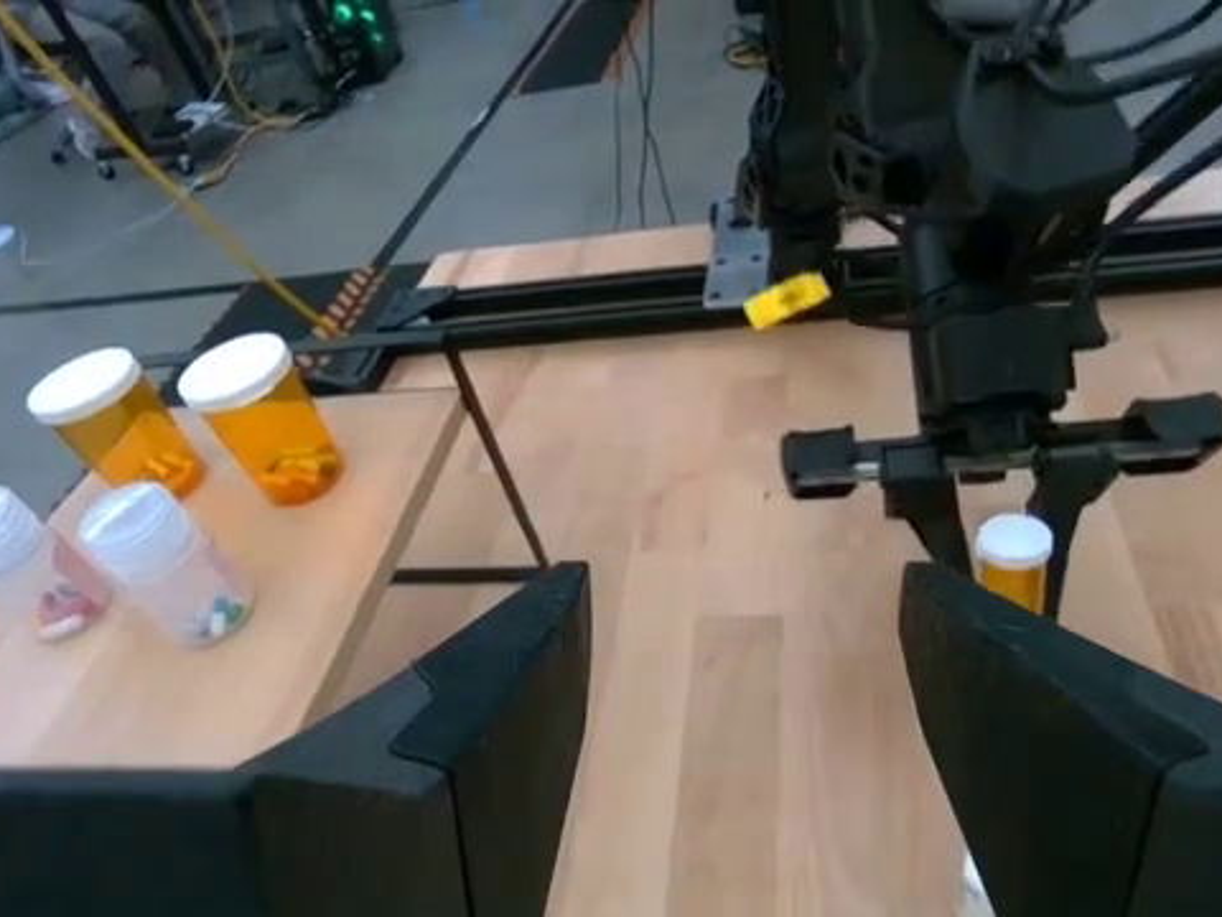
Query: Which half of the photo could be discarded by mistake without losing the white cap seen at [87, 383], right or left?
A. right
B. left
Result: A.
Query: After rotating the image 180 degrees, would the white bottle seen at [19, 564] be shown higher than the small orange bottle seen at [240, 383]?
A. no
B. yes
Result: B.
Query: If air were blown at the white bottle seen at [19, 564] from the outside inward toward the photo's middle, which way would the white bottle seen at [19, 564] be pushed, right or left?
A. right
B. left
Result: A.
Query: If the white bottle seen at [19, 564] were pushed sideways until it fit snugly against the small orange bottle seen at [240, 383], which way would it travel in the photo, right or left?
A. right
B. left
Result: A.
